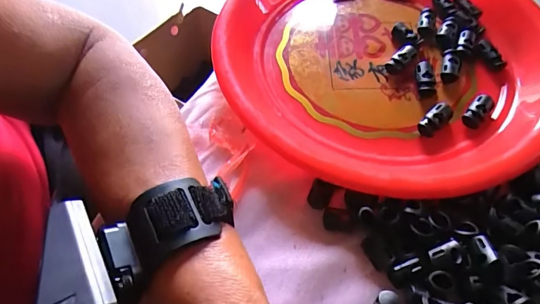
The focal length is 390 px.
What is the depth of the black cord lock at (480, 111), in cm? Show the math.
Opposite edges: (490, 96), (467, 127)
Actual size ≈ 2.8 cm
Apparent size = sqrt((490 - 467)^2 + (127 - 96)^2) = 39 px
Depth = focal length * actual size / apparent size = 390 * 2.8 / 39 = 28.0 cm
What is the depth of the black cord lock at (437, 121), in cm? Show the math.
Opposite edges: (420, 134), (449, 105)
Actual size ≈ 2.9 cm
Apparent size = sqrt((449 - 420)^2 + (134 - 105)^2) = 41 px
Depth = focal length * actual size / apparent size = 390 * 2.9 / 41 = 27.6 cm
